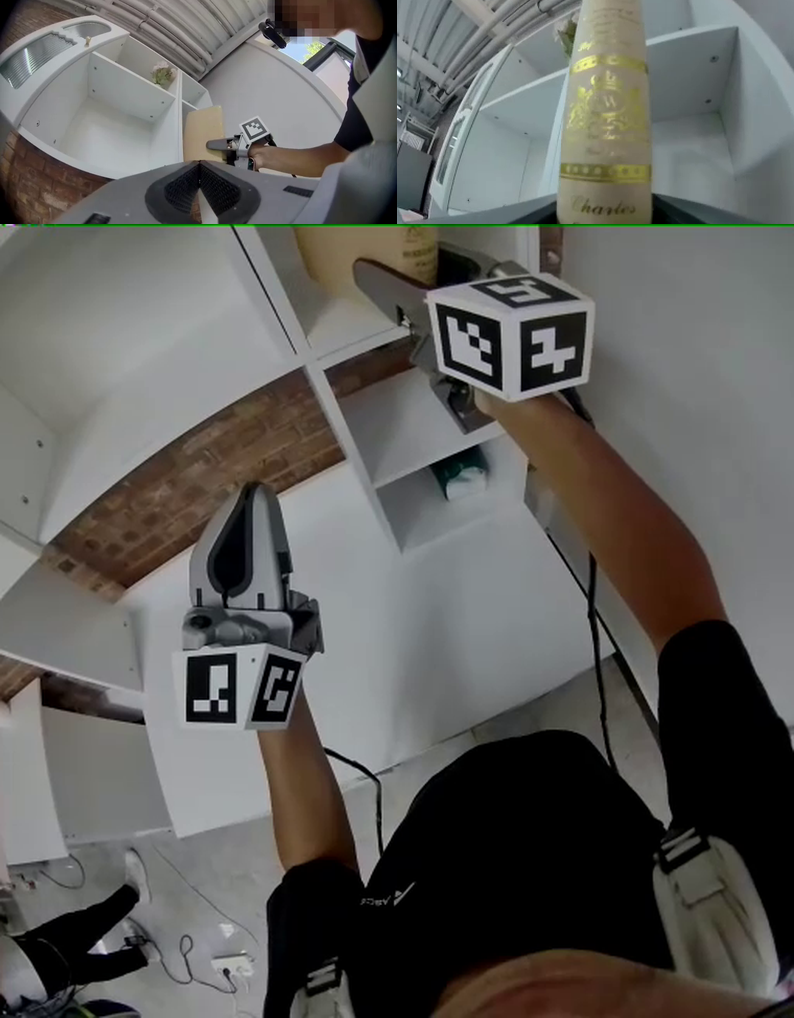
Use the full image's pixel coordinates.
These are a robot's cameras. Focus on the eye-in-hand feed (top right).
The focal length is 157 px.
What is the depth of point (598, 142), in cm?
7.2
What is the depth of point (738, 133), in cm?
26.6
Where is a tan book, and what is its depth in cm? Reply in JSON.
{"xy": [603, 159], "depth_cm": 7.0}
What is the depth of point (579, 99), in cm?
8.3
